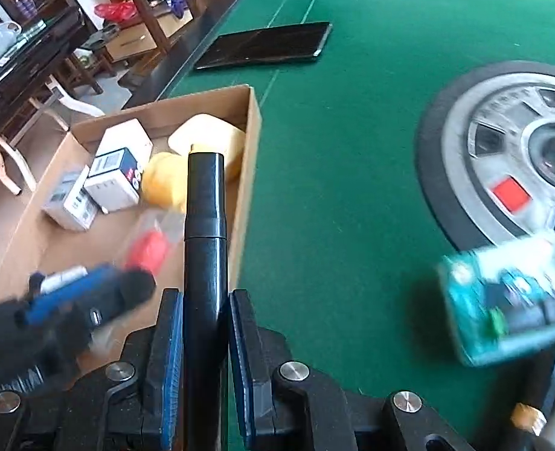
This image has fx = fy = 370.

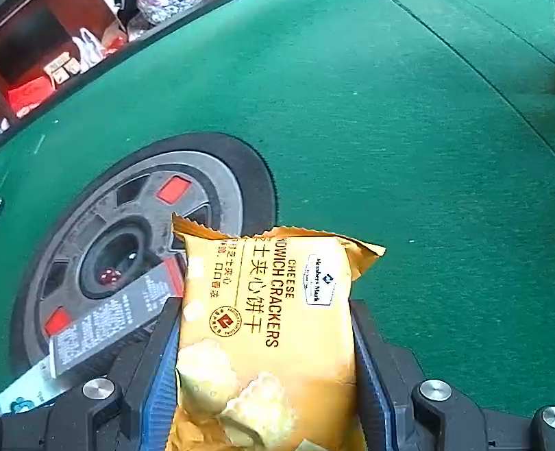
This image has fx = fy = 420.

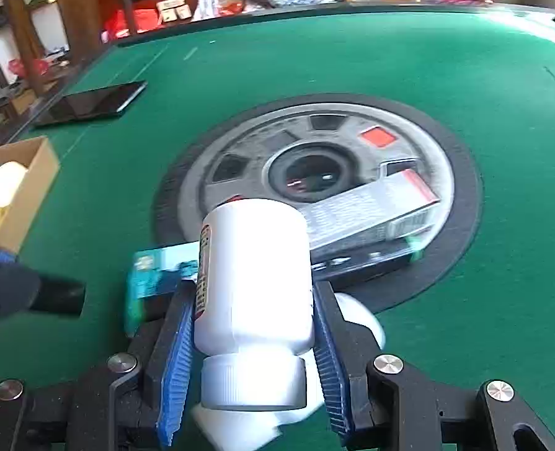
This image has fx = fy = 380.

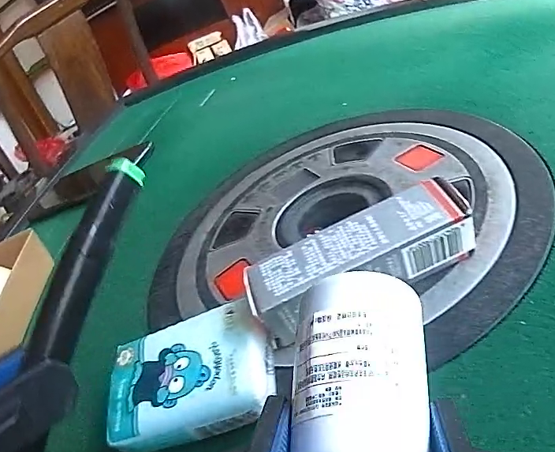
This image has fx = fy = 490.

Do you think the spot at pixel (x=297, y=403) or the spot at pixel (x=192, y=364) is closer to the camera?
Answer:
spot at pixel (x=297, y=403)
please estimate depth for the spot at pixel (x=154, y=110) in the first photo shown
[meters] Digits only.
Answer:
0.305
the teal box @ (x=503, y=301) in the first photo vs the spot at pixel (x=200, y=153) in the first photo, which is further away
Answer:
teal box @ (x=503, y=301) in the first photo
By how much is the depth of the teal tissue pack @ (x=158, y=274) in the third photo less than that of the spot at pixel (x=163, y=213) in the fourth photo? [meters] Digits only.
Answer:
0.160
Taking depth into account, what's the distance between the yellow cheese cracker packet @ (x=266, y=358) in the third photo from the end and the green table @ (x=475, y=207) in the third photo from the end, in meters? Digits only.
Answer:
0.127
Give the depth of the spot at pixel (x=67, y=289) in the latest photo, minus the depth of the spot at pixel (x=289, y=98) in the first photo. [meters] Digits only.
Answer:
-0.180
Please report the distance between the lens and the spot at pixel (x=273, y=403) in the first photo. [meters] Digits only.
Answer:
0.075
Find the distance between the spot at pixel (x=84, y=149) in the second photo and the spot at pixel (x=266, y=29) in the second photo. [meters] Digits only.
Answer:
0.225
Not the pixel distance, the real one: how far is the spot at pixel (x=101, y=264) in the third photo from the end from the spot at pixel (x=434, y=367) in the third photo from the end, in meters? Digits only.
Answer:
0.218
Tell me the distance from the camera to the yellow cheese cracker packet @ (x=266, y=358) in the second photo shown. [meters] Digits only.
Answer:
0.099
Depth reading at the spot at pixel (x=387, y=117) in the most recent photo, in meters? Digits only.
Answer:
0.324
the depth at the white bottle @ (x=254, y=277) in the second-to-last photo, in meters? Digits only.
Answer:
0.103
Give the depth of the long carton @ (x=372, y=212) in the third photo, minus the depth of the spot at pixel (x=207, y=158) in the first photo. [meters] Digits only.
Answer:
0.059
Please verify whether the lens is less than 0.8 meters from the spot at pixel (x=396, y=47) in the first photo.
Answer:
Yes.
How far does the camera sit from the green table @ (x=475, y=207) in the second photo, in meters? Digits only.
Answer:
0.177
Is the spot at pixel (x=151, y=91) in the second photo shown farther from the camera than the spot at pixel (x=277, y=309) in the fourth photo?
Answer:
Yes.
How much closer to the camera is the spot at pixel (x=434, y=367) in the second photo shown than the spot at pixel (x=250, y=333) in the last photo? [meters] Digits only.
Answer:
0.045
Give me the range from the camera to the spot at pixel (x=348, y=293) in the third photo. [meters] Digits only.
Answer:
0.191
